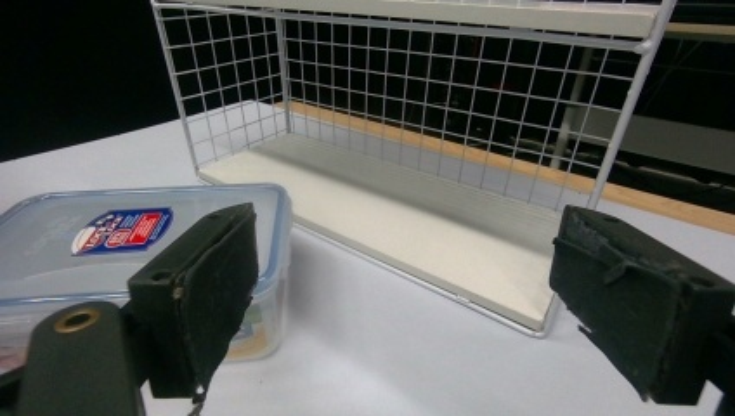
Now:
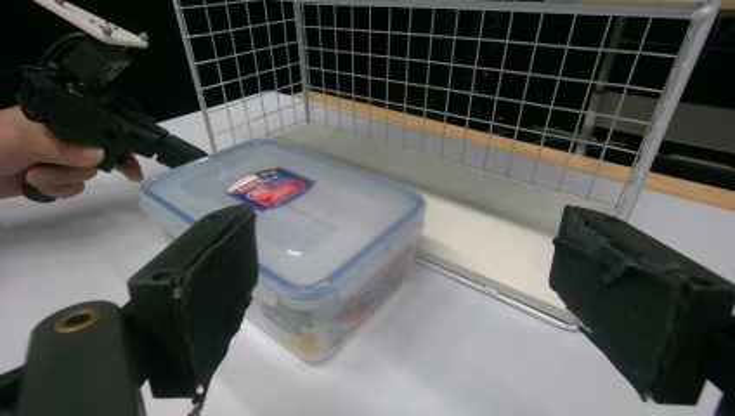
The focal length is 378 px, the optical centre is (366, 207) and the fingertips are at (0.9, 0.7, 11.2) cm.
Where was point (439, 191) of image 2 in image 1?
[415, 202]
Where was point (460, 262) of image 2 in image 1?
[434, 272]
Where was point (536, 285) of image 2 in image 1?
[506, 294]
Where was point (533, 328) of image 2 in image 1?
[499, 335]
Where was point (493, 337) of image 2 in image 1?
[463, 343]
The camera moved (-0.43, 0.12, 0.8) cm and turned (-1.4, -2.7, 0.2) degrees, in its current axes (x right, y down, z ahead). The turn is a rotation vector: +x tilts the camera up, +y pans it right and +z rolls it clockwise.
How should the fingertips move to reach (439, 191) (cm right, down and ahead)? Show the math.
Same point in image 1: (415, 202)
Lens distortion: small
Corrected for the turn = (415, 202) rotated by (1.4, 2.7, -0.2) degrees = (433, 192)
Parallax in x = 433 − 439 = -6 px, too small to triangulate
Depth ≈ 37.3 cm
Right of the camera = (x − centre x) × depth ÷ focal length = (439 − 366) × 37.3 ÷ 378 = 7.2 cm
Down from the camera = (y − centre y) × depth ÷ focal length = (191 − 207) × 37.3 ÷ 378 = -1.6 cm
Offset = (right, down, depth) − fingertips = (7.2, -1.6, 37.3) − (0.9, 0.7, 11.2) = (6.3, -2.3, 26.1) cm
Between the fingers? no
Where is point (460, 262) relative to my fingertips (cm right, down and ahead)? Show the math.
Same point in image 1: (434, 272)
Lens distortion: small
Corrected for the turn = (434, 272) rotated by (1.4, 2.7, -0.2) degrees = (452, 263)
Parallax in x = 452 − 460 = -8 px, too small to triangulate
Depth ≈ 28.6 cm
Right of the camera = (x − centre x) × depth ÷ focal length = (460 − 366) × 28.6 ÷ 378 = 7.1 cm
Down from the camera = (y − centre y) × depth ÷ focal length = (262 − 207) × 28.6 ÷ 378 = 4.2 cm
Offset = (right, down, depth) − fingertips = (7.1, 4.2, 28.6) − (0.9, 0.7, 11.2) = (6.2, 3.5, 17.4) cm
Between the fingers? no
